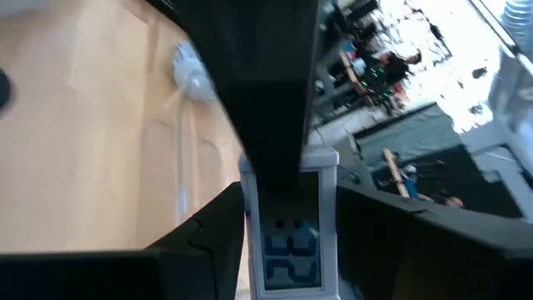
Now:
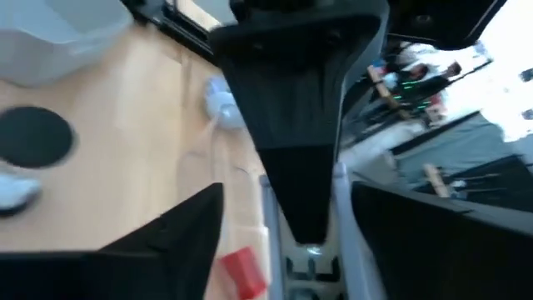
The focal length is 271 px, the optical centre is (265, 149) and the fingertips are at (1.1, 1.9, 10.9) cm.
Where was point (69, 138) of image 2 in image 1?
[8, 87]
